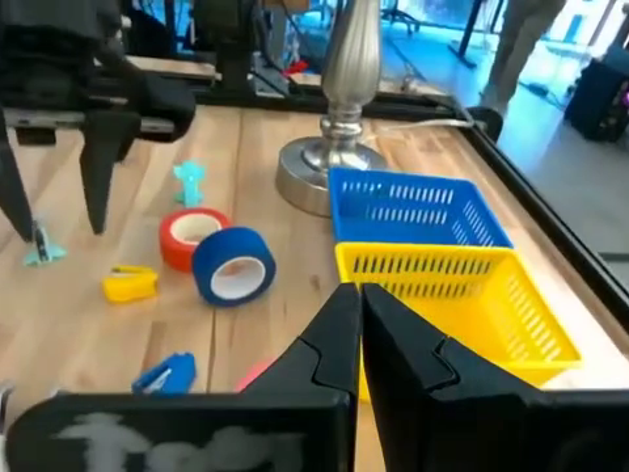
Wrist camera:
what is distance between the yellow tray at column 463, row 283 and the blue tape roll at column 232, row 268 approx. 0.192 m
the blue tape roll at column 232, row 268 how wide approx. 0.057 m
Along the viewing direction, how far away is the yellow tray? approx. 0.364 m
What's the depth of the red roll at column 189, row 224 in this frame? approx. 0.380 m
